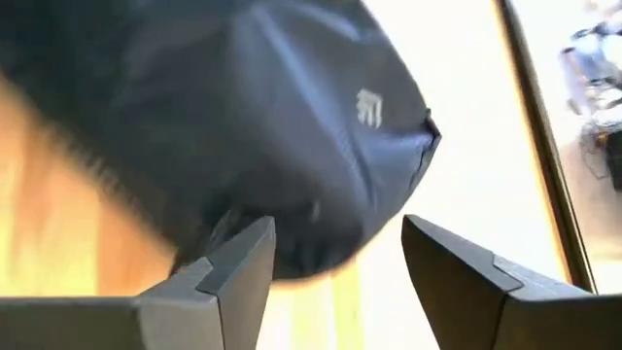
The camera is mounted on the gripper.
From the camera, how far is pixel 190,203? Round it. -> roughly 7 inches
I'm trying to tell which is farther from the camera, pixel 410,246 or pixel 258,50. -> pixel 258,50
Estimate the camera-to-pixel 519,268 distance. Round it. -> roughly 3 inches
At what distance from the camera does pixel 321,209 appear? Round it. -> roughly 7 inches
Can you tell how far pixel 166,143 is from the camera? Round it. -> roughly 7 inches
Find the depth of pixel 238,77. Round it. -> roughly 7 inches
